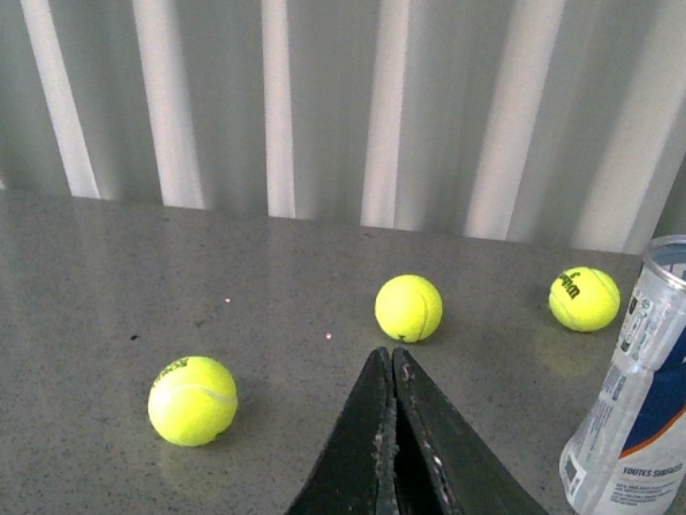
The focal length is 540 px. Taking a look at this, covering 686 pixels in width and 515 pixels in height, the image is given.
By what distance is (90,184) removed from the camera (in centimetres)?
77.2

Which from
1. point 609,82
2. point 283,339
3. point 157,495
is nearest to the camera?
point 157,495

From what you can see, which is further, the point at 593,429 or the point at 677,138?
the point at 677,138

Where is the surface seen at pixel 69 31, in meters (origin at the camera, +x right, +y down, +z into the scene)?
(-0.337, -0.278, 0.651)

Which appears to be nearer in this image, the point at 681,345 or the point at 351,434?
the point at 351,434

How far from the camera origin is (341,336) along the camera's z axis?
0.544 meters

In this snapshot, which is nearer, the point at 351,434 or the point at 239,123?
the point at 351,434

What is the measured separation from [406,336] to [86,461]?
29.3 centimetres

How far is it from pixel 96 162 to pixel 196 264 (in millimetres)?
249

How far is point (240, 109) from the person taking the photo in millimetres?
690

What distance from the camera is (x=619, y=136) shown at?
0.665 meters

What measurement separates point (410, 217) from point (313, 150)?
16.0 cm

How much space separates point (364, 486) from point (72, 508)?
0.378 m

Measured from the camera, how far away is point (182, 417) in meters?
0.383

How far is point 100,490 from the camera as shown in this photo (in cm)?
37.5

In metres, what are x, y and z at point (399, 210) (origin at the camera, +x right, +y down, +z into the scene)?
(0.075, -0.062, 0.725)

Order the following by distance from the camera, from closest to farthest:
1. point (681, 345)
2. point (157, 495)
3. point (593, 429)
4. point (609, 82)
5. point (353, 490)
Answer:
point (353, 490), point (681, 345), point (593, 429), point (157, 495), point (609, 82)

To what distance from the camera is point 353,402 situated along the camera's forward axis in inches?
3.20

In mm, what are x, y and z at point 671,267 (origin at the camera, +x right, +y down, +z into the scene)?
(195, 6, 322)

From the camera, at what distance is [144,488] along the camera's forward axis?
1.243 feet

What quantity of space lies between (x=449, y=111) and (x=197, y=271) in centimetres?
36.2

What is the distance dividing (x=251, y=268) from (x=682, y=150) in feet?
1.776

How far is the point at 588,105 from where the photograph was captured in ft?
2.137
